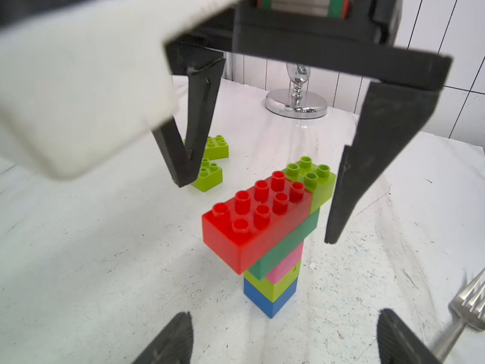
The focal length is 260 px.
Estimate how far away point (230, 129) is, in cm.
45.0
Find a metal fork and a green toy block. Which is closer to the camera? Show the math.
Metal fork: pixel (476, 314), depth ≈ 20.9 cm
Green toy block: pixel (209, 179), depth ≈ 30.4 cm
Depths: 20.9 < 30.4
Closer to the camera: metal fork
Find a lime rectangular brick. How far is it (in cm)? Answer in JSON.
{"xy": [272, 290], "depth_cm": 17.8}
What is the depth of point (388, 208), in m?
0.317
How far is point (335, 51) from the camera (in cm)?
8.0
